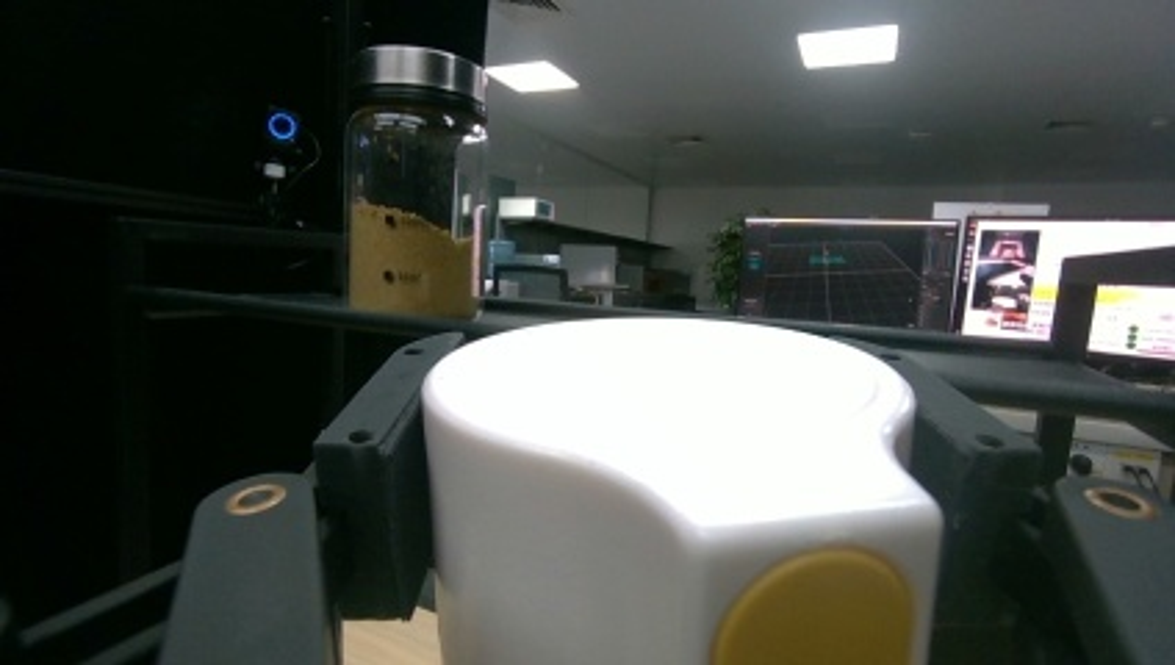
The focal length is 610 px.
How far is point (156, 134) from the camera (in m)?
1.116
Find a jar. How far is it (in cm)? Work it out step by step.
Position in the image: (414, 156)
Edge pixels: (346, 177), (484, 184)
Size in pixels = √((484 - 346)² + (184 - 177)²) = 138 px
Real size ≈ 5.1 cm
Distance = focal length · real size / size in pixels = 610 · 5.1 / 138 = 22.5 cm
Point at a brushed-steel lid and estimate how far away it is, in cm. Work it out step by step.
Position in the image: (386, 65)
Edge pixels: (353, 63), (482, 78)
Size in pixels = √((482 - 353)² + (78 - 63)²) = 130 px
Real size ≈ 4.7 cm
Distance = focal length · real size / size in pixels = 610 · 4.7 / 130 = 22.1 cm
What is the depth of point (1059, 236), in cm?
157.3
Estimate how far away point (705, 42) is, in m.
3.299
